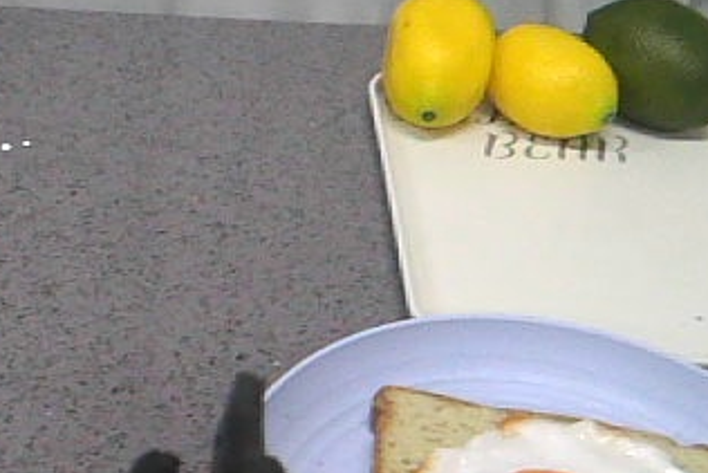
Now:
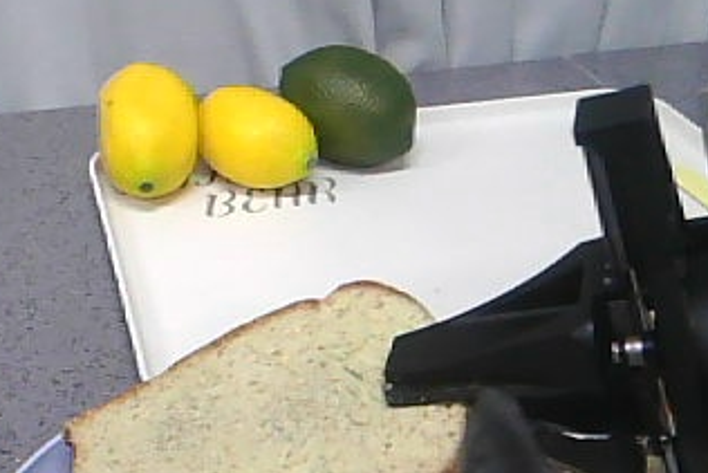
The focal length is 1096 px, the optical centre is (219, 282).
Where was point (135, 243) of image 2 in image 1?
[408, 171]
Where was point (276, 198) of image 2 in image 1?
[561, 148]
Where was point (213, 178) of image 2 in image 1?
[496, 117]
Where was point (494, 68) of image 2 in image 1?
out of view
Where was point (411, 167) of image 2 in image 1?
out of view
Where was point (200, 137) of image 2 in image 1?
[492, 73]
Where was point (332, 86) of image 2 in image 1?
[646, 39]
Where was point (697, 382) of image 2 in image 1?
out of view
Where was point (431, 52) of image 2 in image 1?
out of view
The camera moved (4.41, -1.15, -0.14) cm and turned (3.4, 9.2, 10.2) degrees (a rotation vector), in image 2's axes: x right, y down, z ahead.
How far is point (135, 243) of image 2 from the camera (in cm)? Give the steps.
In image 1: (408, 171)
Lens distortion: small
Without the rotation = (408, 171) rotated by (-3.4, -9.2, -10.2) degrees = (214, 222)
Shift in x = 214 - 135 = 79 px
Pixels from centre = 214 - 219 = -5 px
Depth = (focal length * move right - pixels from centre * move ahead) / shift = (1096 * 4.41 - (-5) * (-0.14)) / 79 = (4833.36 - 0.7) / 79 = 4832.66 / 79 = 61.2 cm
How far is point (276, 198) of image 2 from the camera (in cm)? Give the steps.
In image 1: (561, 148)
Lens distortion: small
Without the rotation = (561, 148) rotated by (-3.4, -9.2, -10.2) degrees = (353, 176)
Shift in x = 353 - 276 = 77 px
Pixels from centre = 353 - 219 = 134 px
Depth = (focal length * move right - pixels from centre * move ahead) / shift = (1096 * 4.41 - 134 * (-0.14)) / 77 = (4833.36 - (-18.76)) / 77 = 4852.12 / 77 = 63.0 cm
